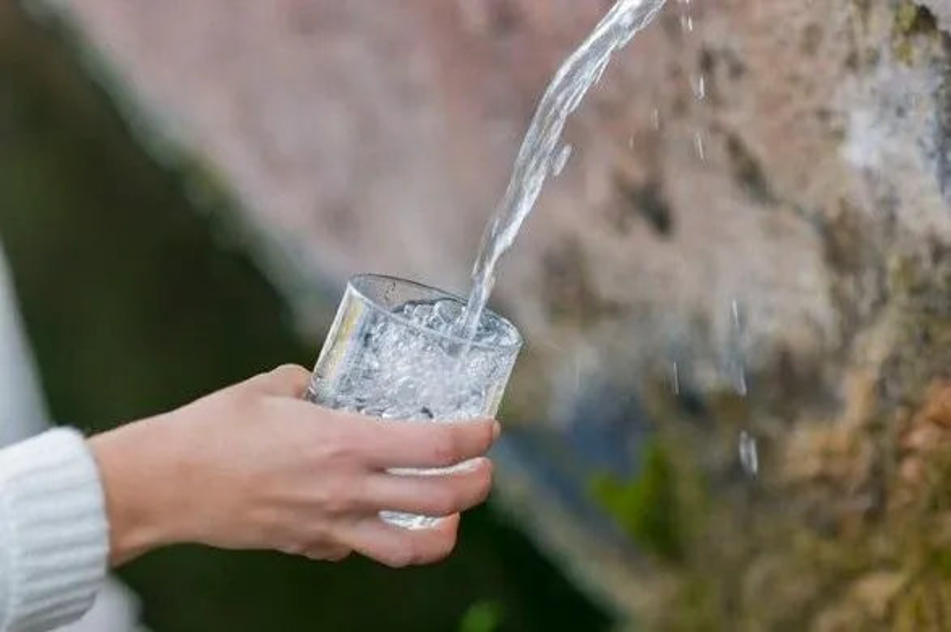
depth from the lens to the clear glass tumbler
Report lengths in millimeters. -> 885
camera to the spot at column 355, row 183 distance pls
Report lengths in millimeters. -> 1318
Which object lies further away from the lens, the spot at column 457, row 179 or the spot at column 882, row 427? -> spot at column 457, row 179
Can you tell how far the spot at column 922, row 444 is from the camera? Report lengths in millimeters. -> 999
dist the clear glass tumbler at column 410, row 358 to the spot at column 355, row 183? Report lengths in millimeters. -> 446
